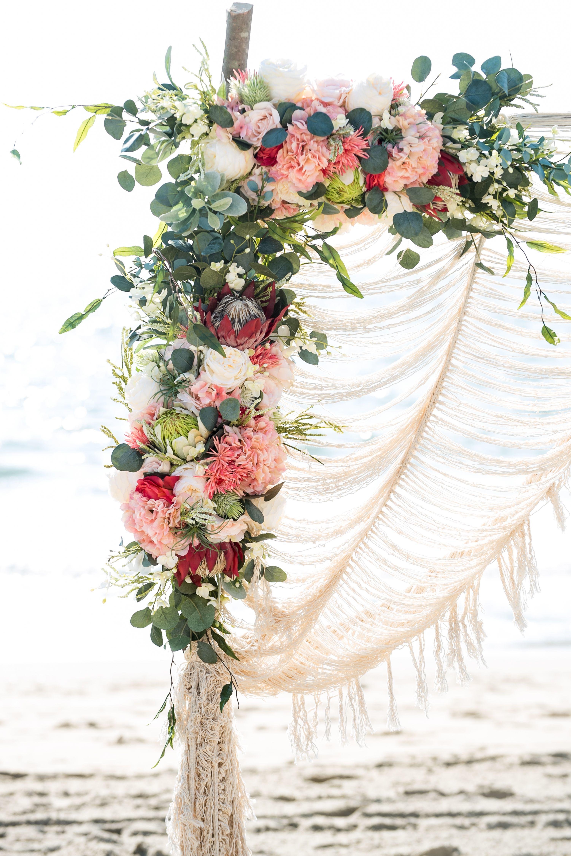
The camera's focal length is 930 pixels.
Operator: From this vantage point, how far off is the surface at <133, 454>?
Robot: 155 centimetres.
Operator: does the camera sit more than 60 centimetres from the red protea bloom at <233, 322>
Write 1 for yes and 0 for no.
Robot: 1
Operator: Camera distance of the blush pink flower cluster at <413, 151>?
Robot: 149 centimetres.
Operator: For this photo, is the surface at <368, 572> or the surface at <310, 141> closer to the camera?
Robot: The surface at <310, 141>.
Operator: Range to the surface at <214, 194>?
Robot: 145 centimetres.
